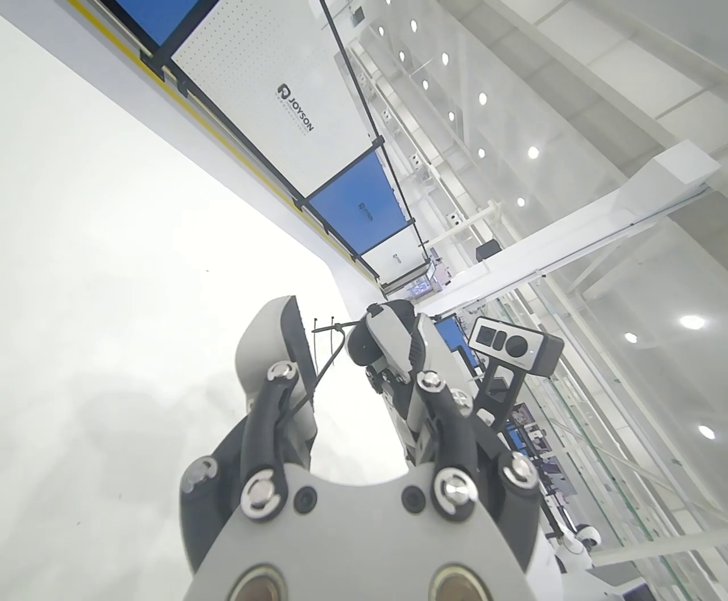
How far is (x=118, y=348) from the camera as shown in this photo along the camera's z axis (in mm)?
199

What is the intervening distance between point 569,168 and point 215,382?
16.872 feet

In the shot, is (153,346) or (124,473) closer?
(124,473)

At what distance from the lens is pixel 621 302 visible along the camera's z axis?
391.1cm

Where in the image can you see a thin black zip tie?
(338, 326)

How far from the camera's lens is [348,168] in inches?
92.98

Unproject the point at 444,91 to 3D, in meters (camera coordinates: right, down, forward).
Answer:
(1.682, -4.455, 4.981)

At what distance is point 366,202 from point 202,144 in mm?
1620

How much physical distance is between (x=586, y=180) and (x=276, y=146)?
4138 millimetres

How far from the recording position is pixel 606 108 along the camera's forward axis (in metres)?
2.92

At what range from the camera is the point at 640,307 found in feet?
11.84

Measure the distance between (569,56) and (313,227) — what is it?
3554 millimetres

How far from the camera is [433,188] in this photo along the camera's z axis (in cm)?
568.3

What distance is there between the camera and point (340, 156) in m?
2.23

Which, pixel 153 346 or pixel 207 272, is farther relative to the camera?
pixel 207 272

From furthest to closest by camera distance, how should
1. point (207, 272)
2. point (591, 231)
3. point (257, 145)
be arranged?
point (591, 231)
point (257, 145)
point (207, 272)

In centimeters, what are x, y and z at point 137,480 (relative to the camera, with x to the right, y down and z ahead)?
(-15.0, 11.0, 17.0)

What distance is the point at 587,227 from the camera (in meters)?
3.18
